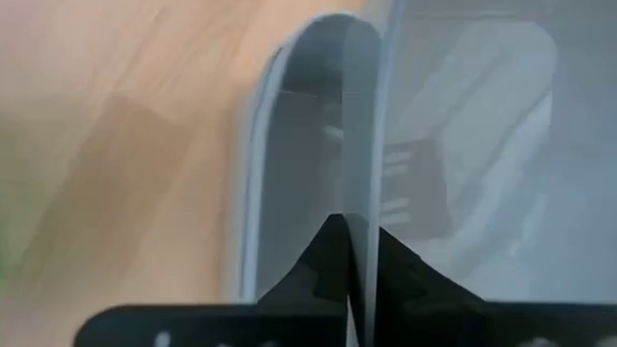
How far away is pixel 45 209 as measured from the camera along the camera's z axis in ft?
0.577

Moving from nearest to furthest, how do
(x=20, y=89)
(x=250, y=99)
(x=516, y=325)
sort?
1. (x=516, y=325)
2. (x=20, y=89)
3. (x=250, y=99)

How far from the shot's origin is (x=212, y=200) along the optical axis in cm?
21.2

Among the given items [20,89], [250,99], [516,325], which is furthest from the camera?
[250,99]

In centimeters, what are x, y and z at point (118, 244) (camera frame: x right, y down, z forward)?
(-10.5, 3.9, 19.1)

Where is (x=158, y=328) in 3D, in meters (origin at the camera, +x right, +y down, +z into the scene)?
(-0.014, 0.015, 0.033)

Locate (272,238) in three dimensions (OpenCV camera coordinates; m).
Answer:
(-0.023, 0.043, 0.230)

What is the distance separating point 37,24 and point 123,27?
0.124ft

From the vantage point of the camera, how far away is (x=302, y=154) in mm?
233

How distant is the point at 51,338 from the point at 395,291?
20.1 centimetres

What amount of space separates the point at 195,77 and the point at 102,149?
65 mm

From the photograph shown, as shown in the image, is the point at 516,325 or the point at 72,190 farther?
the point at 72,190

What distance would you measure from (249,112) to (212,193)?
55 mm

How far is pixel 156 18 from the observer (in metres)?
0.195

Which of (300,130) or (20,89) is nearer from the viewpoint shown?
(20,89)

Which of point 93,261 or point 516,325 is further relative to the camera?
point 93,261

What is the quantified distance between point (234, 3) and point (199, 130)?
8.1 centimetres

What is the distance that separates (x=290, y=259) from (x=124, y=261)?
101mm

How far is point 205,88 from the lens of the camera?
208mm

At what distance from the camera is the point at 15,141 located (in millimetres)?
170

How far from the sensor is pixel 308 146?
0.770ft

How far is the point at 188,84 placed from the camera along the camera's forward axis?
0.670ft

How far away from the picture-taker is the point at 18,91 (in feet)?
0.557
